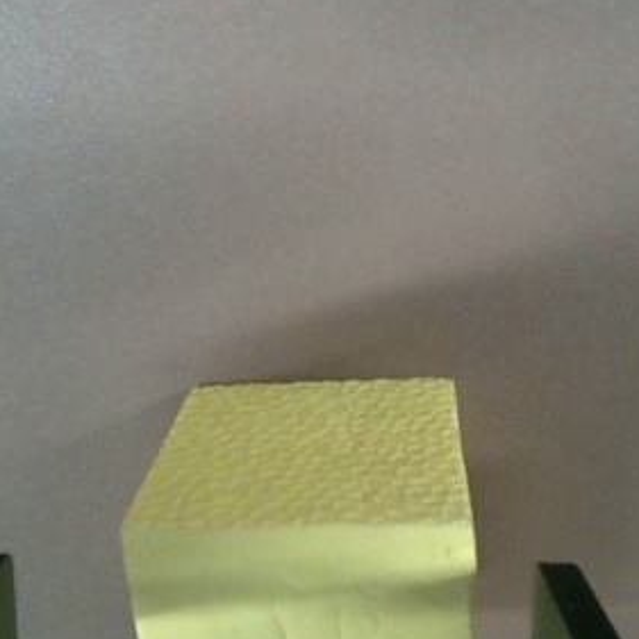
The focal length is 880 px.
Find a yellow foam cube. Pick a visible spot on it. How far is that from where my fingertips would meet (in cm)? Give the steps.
Where the fingertips would meet: at (274, 609), depth ~ 16.4 cm
Yellow foam cube: at (301, 526), depth ~ 14.4 cm
Ahead = object depth - fingertip depth = 14.4 - 16.4 = -2.0 cm
Right of the fingertips ~ 0.6 cm
Down from the fingertips ~ -2.1 cm
Total distance = sqrt(ahead**2 + right**2 + down**2) = sqrt((-2.0)**2 + 0.6**2 + (-2.1)**2) = 3.0 cm
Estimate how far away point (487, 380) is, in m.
0.196
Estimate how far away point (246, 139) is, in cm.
18.4
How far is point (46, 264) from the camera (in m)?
0.196
